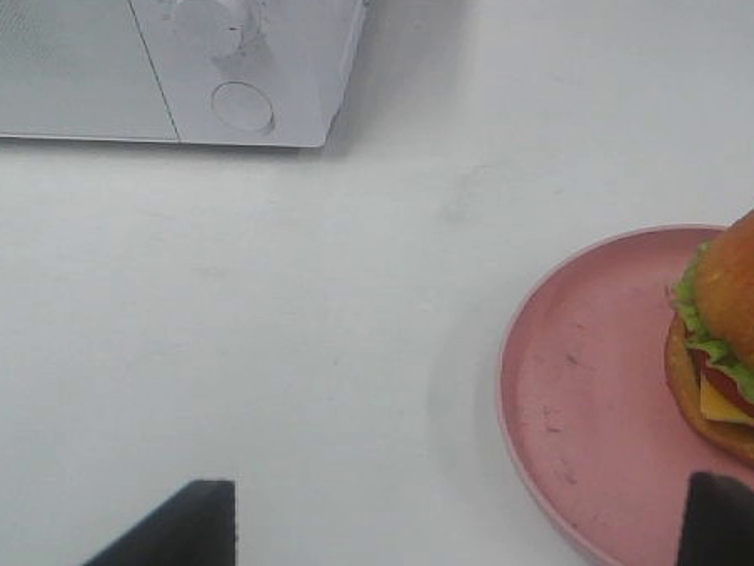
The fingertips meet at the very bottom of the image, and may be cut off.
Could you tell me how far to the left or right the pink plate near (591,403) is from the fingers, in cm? right 6.6 cm
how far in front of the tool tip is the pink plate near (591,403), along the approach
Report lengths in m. 0.236 m
